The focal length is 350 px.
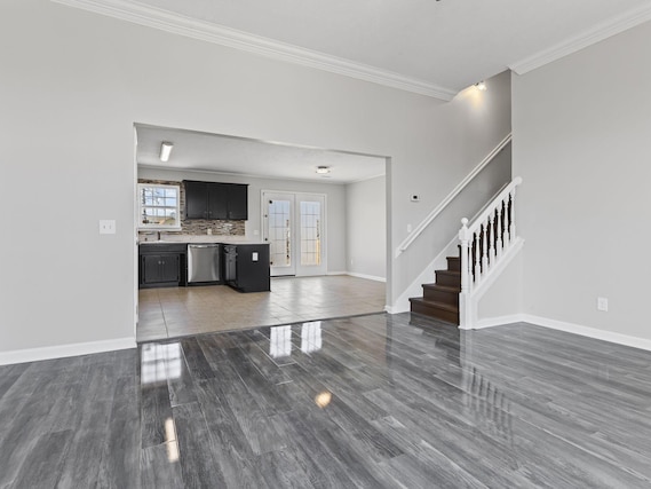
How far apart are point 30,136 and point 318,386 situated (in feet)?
9.99

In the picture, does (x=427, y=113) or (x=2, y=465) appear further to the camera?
(x=427, y=113)

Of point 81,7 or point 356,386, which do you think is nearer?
point 356,386

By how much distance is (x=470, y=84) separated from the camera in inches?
187

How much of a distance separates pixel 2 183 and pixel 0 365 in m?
1.44

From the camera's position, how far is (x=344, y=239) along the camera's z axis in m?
10.0

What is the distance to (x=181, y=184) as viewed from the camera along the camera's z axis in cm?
806

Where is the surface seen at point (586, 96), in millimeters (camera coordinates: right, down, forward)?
(2696, -1528, 3711)

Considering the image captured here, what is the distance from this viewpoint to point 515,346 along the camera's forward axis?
3282 millimetres

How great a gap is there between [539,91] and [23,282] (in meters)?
5.55

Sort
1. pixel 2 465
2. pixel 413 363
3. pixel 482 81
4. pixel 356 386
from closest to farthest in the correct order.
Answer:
pixel 2 465 < pixel 356 386 < pixel 413 363 < pixel 482 81

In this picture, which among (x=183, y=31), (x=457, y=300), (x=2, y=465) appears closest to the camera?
(x=2, y=465)

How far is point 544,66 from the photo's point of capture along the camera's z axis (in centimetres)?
409

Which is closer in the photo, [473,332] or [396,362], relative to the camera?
[396,362]

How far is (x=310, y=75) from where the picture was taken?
4.01 metres

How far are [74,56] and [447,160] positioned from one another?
14.7 ft

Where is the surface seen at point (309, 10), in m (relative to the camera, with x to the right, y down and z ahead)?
(-0.15, -2.11, 3.18)

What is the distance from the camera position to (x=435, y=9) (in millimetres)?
3197

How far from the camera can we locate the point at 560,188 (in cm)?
395

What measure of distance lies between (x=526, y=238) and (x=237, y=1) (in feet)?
13.1

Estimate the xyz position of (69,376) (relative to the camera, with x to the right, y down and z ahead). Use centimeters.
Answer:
(-188, 96, 252)

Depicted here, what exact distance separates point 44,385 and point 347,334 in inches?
98.9

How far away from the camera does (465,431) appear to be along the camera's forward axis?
1.83 metres
